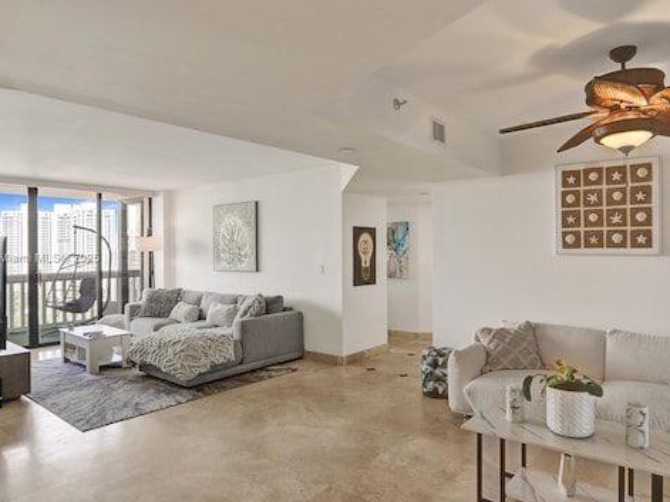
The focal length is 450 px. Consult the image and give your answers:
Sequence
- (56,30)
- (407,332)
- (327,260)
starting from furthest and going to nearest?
(407,332) → (327,260) → (56,30)

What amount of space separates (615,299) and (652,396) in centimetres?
110

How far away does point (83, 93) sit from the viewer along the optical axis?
2319 mm

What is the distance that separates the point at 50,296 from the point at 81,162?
277cm

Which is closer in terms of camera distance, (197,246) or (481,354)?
(481,354)

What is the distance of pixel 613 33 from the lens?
213 centimetres

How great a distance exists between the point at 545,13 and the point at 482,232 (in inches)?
104

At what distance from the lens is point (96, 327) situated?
615 cm

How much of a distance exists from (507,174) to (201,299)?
473 centimetres

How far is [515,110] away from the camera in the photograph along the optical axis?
3.38 metres

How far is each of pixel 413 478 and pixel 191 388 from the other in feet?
9.18

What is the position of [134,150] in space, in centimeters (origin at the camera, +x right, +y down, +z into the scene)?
(-217, -110, 512)

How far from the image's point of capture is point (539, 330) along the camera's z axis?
3760 mm

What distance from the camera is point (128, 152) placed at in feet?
17.3

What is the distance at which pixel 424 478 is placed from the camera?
8.84 feet

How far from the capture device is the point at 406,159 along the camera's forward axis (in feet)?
11.9

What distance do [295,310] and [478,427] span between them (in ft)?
12.6

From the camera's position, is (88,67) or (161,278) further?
(161,278)

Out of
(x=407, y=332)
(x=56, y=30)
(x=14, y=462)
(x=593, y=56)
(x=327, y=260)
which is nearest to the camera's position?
(x=56, y=30)

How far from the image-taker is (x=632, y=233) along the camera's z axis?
353 cm

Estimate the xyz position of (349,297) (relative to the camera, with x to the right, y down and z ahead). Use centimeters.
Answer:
(20, 60, 565)

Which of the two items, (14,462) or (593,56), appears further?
(14,462)

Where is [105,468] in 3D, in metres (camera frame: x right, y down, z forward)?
(-1.49, 1.43, 3.04)
